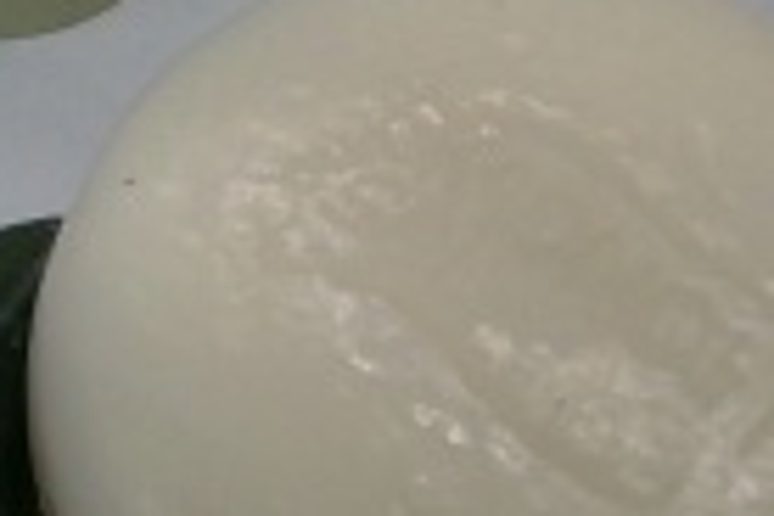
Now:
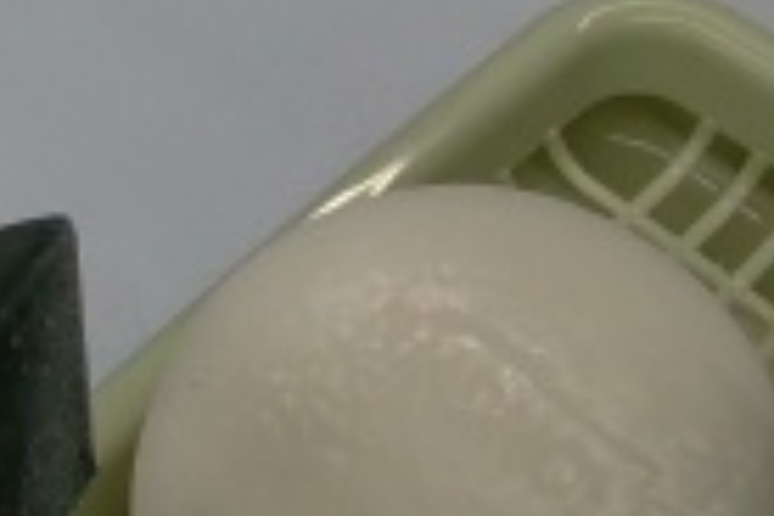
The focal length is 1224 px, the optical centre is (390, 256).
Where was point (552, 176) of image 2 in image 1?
out of view
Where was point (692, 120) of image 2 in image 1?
out of view
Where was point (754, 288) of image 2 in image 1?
out of view
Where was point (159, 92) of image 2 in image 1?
out of view
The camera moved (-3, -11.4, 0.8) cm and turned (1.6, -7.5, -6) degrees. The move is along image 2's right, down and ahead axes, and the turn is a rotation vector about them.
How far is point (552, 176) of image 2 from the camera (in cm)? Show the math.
Same point in image 1: out of view, so can't triangulate
Depth by eye ≈ 17.2 cm
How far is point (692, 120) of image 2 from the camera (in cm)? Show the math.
Same point in image 1: out of view, so can't triangulate
Depth by eye ≈ 17.2 cm
